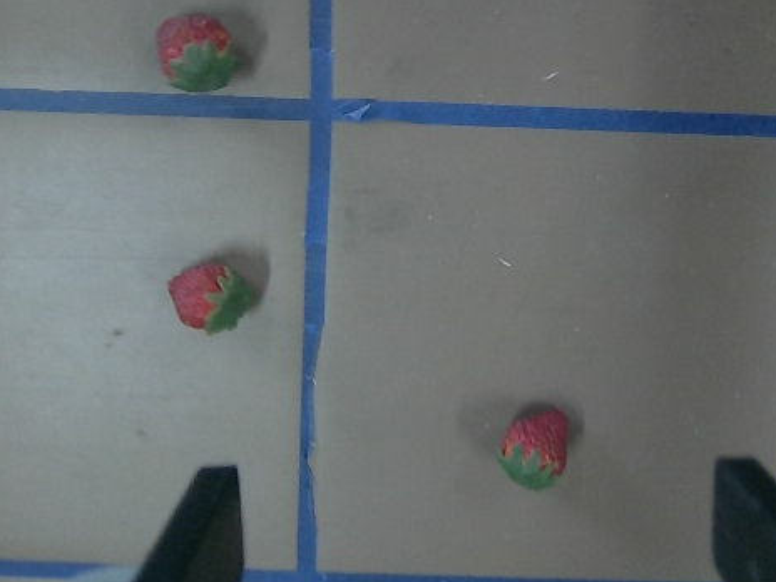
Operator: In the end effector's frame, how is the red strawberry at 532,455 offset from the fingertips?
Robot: Right 4.0 cm / down 7.8 cm / forward 18.5 cm.
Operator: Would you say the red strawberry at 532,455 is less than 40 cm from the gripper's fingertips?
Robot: Yep.
